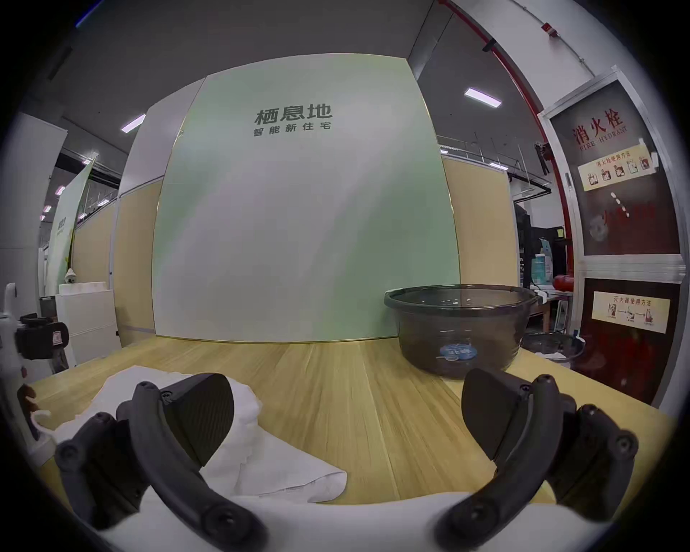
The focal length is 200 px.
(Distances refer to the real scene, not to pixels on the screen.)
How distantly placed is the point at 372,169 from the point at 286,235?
356 millimetres

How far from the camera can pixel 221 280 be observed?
0.580 m

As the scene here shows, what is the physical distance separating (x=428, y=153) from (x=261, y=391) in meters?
0.886

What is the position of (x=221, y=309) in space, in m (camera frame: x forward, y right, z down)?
(0.577, -0.397, 0.107)

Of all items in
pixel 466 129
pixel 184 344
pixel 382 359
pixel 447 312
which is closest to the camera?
pixel 447 312

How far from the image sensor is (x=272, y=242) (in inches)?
23.47

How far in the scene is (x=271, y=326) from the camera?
1.927 feet

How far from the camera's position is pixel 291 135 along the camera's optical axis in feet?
2.017

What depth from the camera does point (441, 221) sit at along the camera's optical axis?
0.632 metres

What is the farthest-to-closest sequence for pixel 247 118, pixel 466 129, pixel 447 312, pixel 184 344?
pixel 466 129 → pixel 247 118 → pixel 184 344 → pixel 447 312

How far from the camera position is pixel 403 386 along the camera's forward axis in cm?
33.3

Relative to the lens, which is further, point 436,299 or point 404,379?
point 436,299

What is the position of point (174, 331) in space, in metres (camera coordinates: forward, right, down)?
(0.556, -0.620, 0.202)

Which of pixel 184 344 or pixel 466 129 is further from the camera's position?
pixel 466 129

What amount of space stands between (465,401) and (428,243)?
24.32 inches

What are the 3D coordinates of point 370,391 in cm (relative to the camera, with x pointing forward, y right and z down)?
(32.7, 4.6, 20.6)

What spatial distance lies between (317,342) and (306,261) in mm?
245

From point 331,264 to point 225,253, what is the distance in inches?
13.65

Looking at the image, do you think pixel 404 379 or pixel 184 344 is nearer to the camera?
pixel 404 379

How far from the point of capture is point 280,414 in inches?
10.23

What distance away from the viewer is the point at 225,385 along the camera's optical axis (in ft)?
0.251

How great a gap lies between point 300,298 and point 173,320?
496mm

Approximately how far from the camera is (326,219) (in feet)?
2.000
